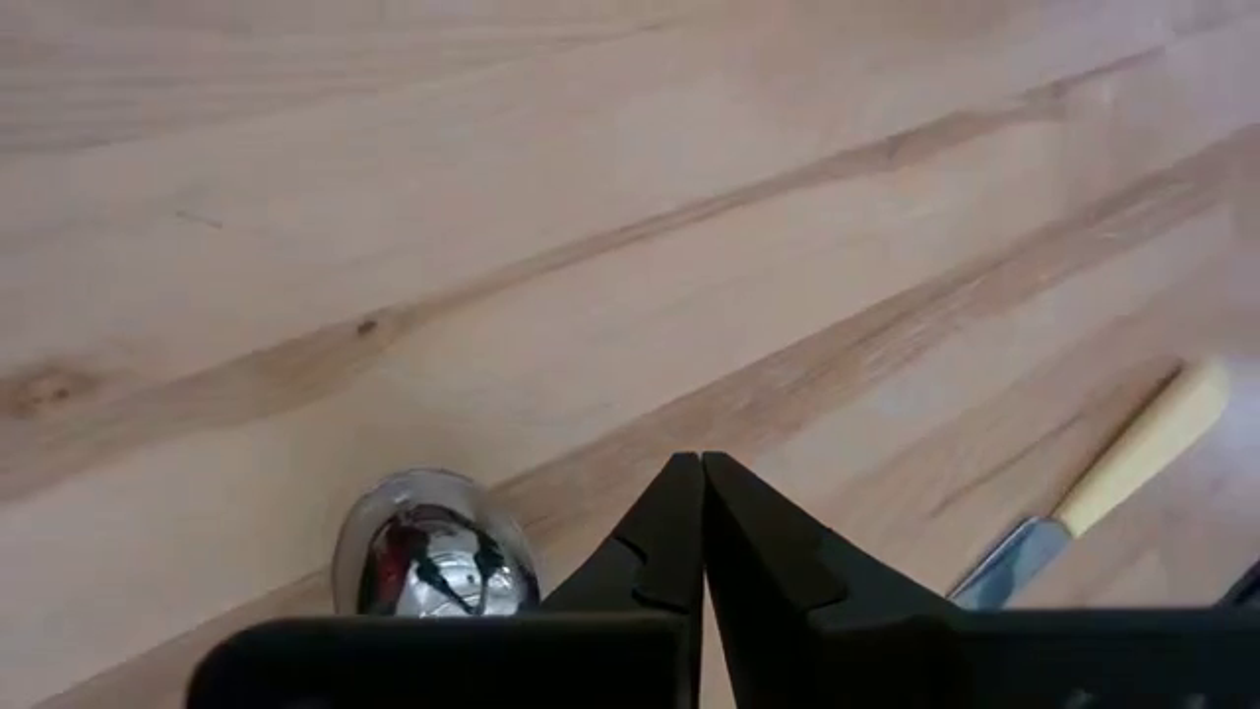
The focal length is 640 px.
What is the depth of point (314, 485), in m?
0.13
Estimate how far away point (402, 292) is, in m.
0.14
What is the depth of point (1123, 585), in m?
0.25
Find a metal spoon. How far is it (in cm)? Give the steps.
Position in the image: (436, 552)
Edge pixels: (337, 543), (528, 543)
Size in the image = 528 - 337 = 191 px
Actual size ≈ 3.9 cm
Distance from the camera = focal length · actual size / size in the image = 640 · 3.9 / 191 = 13.1 cm
